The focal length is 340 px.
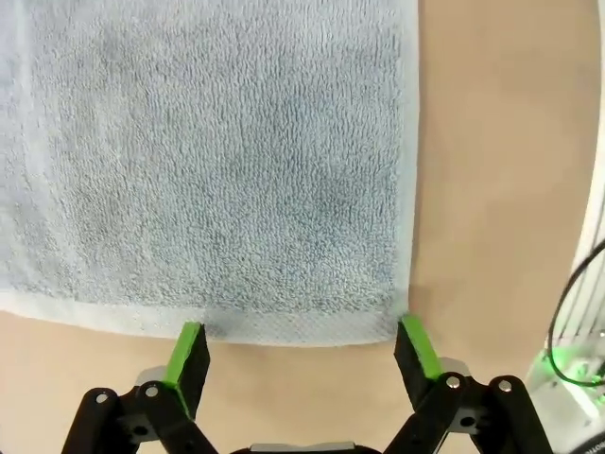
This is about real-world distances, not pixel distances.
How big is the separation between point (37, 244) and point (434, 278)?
0.197 meters

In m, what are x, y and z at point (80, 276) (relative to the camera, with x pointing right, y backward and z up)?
(-0.111, -0.149, -0.022)

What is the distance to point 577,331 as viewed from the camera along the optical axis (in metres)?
0.308

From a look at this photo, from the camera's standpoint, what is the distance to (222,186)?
0.426ft

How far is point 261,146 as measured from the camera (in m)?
0.124

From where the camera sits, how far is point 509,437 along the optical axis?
0.070 meters

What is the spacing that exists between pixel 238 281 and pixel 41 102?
12.5 cm

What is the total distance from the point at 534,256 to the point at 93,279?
8.38 inches

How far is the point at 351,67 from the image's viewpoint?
4.36 inches

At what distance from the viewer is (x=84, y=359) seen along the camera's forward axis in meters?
0.172

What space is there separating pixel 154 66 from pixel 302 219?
0.275 ft

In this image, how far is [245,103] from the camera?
0.118 m

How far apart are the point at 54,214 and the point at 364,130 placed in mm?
146

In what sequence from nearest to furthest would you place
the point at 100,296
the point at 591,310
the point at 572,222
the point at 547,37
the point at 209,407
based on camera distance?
1. the point at 547,37
2. the point at 572,222
3. the point at 100,296
4. the point at 209,407
5. the point at 591,310

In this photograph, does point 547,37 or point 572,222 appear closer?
point 547,37

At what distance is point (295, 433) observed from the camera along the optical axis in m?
0.182

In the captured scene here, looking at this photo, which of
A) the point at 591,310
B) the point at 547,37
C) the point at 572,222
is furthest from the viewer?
the point at 591,310

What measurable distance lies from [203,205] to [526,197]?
0.135 meters

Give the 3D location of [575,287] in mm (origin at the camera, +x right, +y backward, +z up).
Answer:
(303, -289, -59)

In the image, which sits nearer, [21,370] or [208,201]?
[208,201]

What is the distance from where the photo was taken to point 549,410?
0.299 metres

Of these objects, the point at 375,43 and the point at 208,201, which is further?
the point at 208,201

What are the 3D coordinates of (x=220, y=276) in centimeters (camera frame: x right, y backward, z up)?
(-3.4, -14.4, -1.8)
